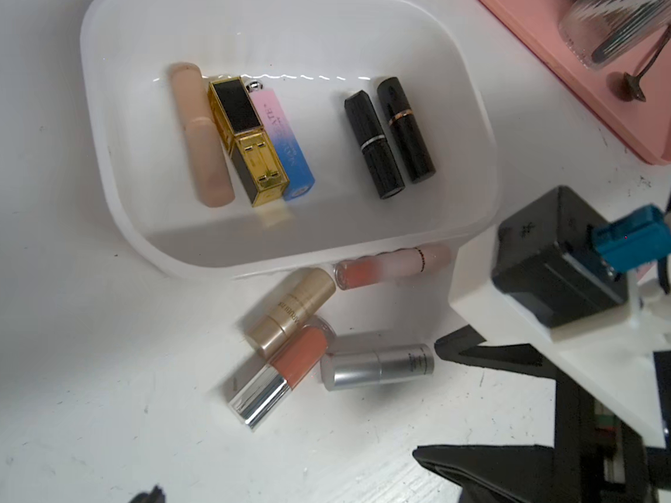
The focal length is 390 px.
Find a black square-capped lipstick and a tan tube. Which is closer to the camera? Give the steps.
Black square-capped lipstick: at (359, 106), depth ≈ 29.9 cm
Tan tube: at (203, 144), depth ≈ 24.9 cm
Depths: 24.9 < 29.9
Answer: tan tube
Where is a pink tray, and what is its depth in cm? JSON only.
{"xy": [526, 1], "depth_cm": 42.5}
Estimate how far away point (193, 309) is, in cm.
24.4
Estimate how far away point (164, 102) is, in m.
0.266
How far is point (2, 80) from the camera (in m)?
0.236
